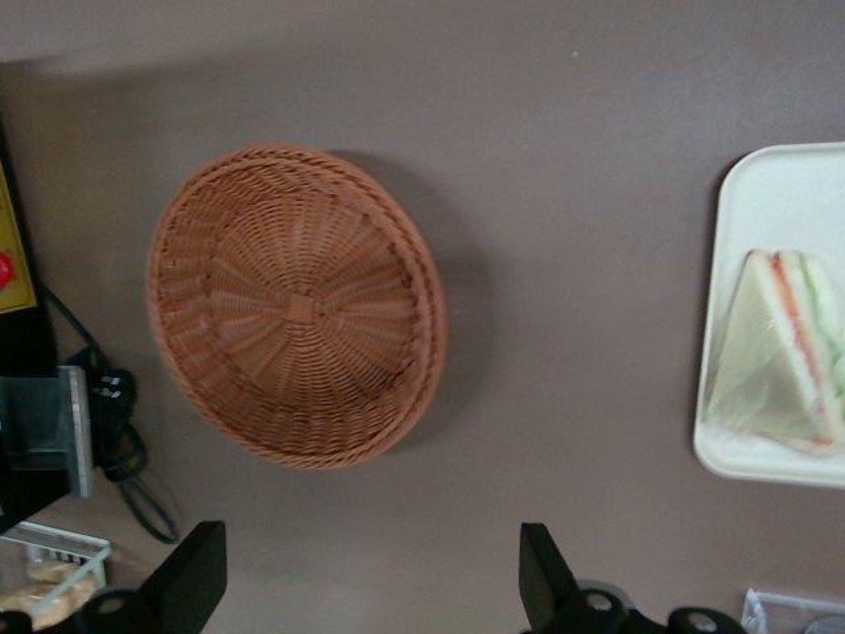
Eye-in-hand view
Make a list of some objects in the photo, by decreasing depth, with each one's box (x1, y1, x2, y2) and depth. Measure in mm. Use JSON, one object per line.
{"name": "white wire basket", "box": [0, 522, 112, 625], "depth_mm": 667}
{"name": "yellow emergency stop box", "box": [0, 162, 37, 314], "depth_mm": 549}
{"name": "brown wicker basket", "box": [148, 145, 446, 468], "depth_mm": 494}
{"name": "wrapped sandwich", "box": [708, 250, 845, 449], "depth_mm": 409}
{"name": "white tray", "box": [694, 143, 845, 487], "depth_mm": 380}

